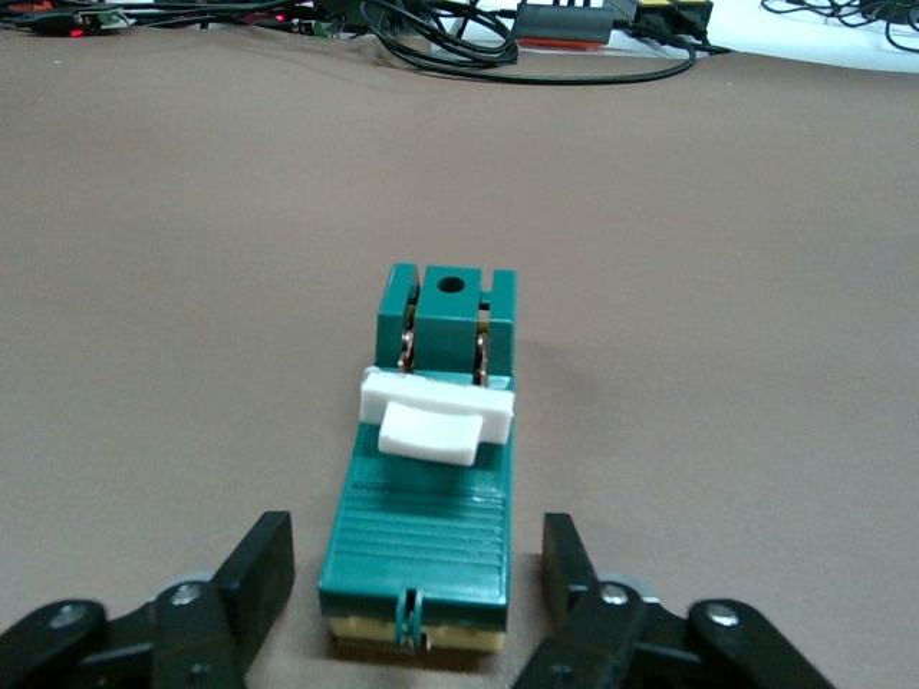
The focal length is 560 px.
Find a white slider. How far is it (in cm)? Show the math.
Position in the image: (432, 419)
Edges: (361, 407), (508, 432)
Size in the image = √((508 - 361)² + (432 - 407)²) = 149 px
True size ≈ 3.7 cm
Depth = focal length · true size / size in the image = 560 · 3.7 / 149 = 13.9 cm
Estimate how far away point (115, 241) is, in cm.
27.3
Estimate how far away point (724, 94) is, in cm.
44.4
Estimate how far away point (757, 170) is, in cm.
34.4
